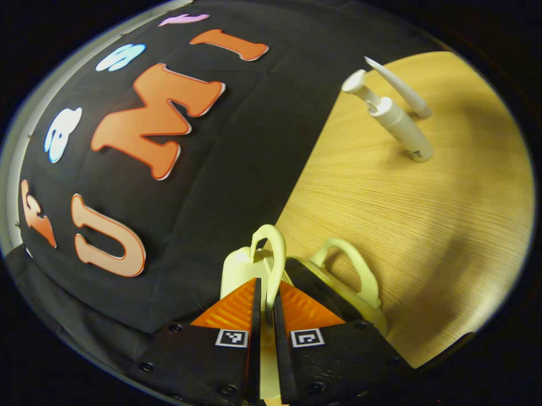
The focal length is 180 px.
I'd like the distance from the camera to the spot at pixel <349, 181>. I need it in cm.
I'd say 18.3 cm.
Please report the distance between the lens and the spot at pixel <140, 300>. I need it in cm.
23.4 cm.
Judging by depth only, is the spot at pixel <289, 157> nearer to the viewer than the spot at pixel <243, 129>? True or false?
false
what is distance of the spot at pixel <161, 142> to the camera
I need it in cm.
The depth is 20.9 cm.
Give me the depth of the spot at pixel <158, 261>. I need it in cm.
The camera is 23.6 cm from the spot at pixel <158, 261>.
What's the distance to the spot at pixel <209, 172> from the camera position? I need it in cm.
Depth: 24.4 cm.
